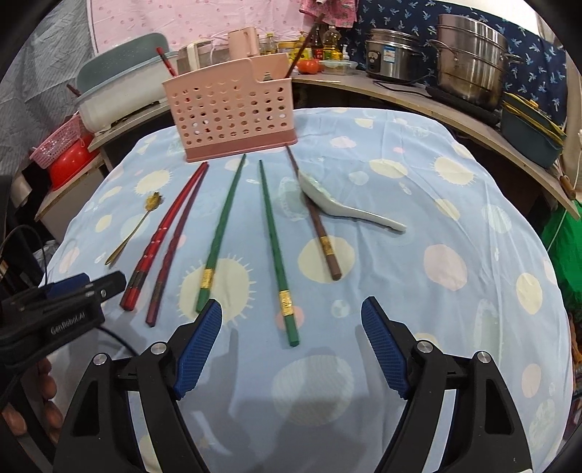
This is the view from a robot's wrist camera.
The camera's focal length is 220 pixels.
Question: From this vantage point, how far off is the dotted cloth at pixel <437, 309>? Reply in plain English.
Answer: I'd estimate 13.7cm.

Question: Which of the pink holder at pixel <233, 116> and the green chopstick at pixel <278, 251> is the camera farther from? Reply in plain English.
Answer: The pink holder is deeper.

Question: Tell me which of the point at <271, 343> and the point at <379, 254> sits nearer to the lens. Reply in plain English.
Answer: The point at <271, 343> is nearer.

Question: Guess how far the point at <318, 153> is from the lens. Reply in plain English.
Answer: It's 29.1cm away.

Question: camera to the point at <321, 289> distance pls
Reply in plain English.
Answer: Somewhere near 16.2cm.

Question: What distance separates the point at <350, 365> from the camera? Reply in plain English.
Answer: About 12.2cm from the camera.

Question: What's the 3D distance the pink holder at pixel <233, 116> to the dotted cloth at pixel <437, 309>? Reply in plain English.
Answer: Roughly 32.9cm in a straight line.

Question: Estimate the camera's range to the point at <441, 136>. Reply in plain English.
Answer: 29.8cm.

